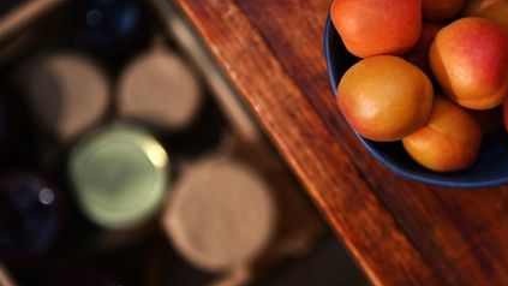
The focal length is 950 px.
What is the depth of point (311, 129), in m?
0.517
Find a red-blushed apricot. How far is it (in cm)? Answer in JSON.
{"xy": [384, 97], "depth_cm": 45.6}
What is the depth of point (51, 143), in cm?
77.4
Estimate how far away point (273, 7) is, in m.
0.520
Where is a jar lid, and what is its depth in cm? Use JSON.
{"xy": [119, 176], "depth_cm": 76.1}
